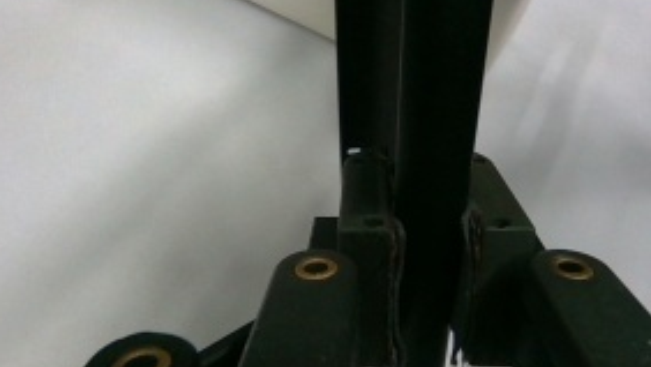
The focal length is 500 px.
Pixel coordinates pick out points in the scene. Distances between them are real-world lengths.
point-to-point distance the spot at (589,58)–the spot at (647,183)	4 inches
point-to-point distance the spot at (75,70)–the spot at (361,178)	9 inches
point-to-point distance the spot at (432,65)–the spot at (368,17)	2 inches
